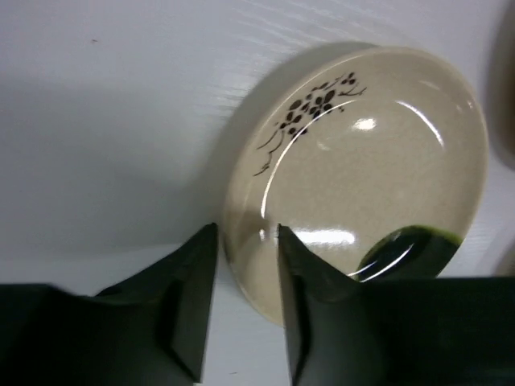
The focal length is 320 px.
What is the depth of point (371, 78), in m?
0.13
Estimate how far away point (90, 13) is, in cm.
10.5
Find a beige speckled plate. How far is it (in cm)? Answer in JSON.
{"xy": [372, 149], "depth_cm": 15.4}
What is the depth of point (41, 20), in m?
0.10
